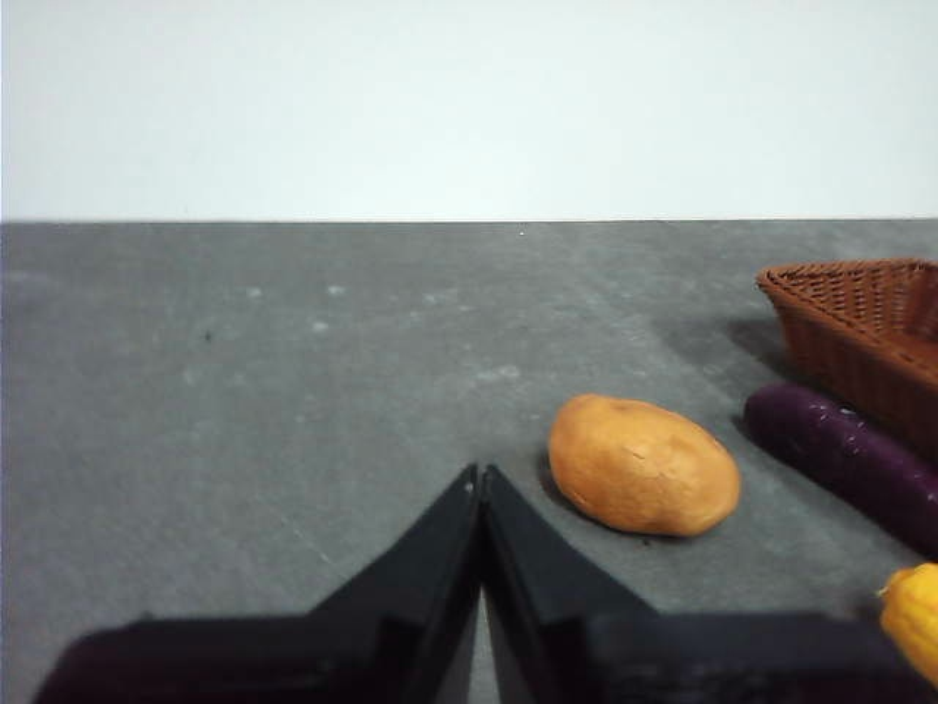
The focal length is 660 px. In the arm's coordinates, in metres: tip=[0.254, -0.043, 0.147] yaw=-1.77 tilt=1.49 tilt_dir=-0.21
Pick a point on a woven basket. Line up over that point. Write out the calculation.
Woven basket: pixel (871, 355)
Spot straight below the gripper: below the picture
Gap right in the picture ≈ 0.255 m
Gap up in the picture ≈ 0.269 m
Picture right, in the arm's axes = (cos(yaw), sin(yaw)) = (cos(-1.77), sin(-1.77)) = (-0.198, -0.980)
Picture up, in the arm's axes = (-sin(yaw), cos(yaw)) = (0.980, -0.198)
Move = gap right * picture right + gap up * picture up = 0.255 * (-0.198, -0.980) + 0.269 * (0.980, -0.198) = (0.213, -0.303) m
Goal = tip + move = (0.254, -0.043) + (0.213, -0.303) = (0.467, -0.346) m
Distance to move = sqrt(0.213^2 + (-0.303)^2) = 0.370 m
Lined up before moving (within 0.02 m)? 0.370 >= 0.02, so no
